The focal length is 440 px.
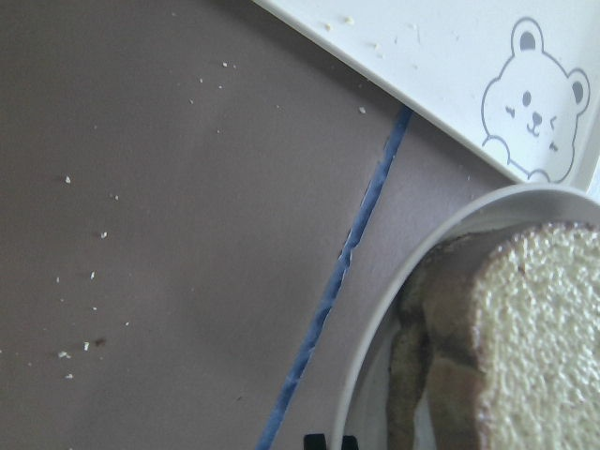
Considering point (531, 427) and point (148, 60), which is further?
point (148, 60)

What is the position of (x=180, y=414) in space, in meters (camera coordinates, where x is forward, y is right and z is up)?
(0.228, -0.063, -0.098)

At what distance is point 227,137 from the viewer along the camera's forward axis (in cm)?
22.2

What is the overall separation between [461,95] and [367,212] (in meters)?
0.104

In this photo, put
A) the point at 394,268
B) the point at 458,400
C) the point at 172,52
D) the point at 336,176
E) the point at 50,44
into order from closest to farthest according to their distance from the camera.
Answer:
the point at 458,400 → the point at 50,44 → the point at 172,52 → the point at 336,176 → the point at 394,268

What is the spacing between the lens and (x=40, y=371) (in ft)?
0.642

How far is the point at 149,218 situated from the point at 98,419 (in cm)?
10.0

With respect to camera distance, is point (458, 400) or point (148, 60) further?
point (148, 60)

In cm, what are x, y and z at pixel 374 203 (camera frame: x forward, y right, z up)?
(26.9, 4.6, 1.5)

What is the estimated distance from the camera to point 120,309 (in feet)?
0.683

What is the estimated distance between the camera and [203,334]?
0.751 feet

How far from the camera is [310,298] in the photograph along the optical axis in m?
0.256

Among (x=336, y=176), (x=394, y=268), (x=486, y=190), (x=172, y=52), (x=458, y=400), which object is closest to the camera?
(x=458, y=400)

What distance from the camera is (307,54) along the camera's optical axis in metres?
0.236

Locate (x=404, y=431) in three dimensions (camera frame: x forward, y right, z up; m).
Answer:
(0.153, 0.037, -0.072)

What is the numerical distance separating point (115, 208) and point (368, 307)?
0.160 meters

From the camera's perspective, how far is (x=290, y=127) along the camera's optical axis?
9.34 inches

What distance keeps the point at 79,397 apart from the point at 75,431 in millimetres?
17

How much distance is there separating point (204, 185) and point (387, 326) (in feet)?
0.376

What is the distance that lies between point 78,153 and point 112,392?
0.115 meters

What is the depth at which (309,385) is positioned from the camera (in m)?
0.262

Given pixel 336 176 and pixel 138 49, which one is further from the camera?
pixel 336 176

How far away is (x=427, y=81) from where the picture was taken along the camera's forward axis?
273 mm
